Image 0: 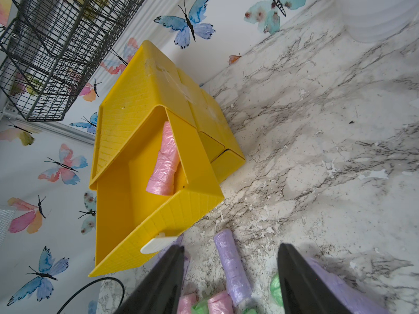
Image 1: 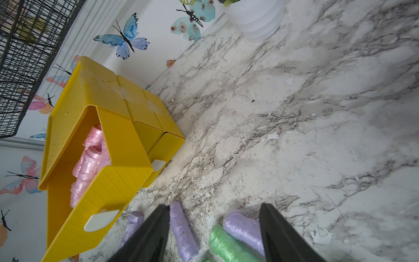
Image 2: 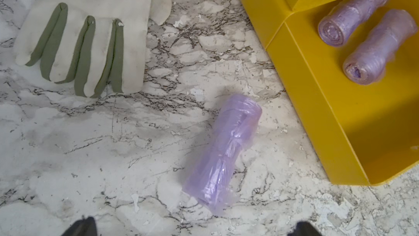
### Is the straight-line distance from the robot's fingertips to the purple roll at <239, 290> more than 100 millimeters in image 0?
Yep.

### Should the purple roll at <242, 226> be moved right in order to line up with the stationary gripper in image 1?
Nope.

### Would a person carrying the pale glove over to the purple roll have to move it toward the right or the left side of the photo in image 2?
Right.

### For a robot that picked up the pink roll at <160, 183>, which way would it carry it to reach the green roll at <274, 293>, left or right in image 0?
Right.

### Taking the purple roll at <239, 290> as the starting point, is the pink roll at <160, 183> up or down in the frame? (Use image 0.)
Up.

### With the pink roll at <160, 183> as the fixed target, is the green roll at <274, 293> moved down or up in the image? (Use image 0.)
Up.

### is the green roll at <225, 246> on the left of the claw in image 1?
Nope.

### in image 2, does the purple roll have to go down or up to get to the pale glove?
Up.

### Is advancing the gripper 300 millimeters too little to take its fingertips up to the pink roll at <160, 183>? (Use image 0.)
Nope.

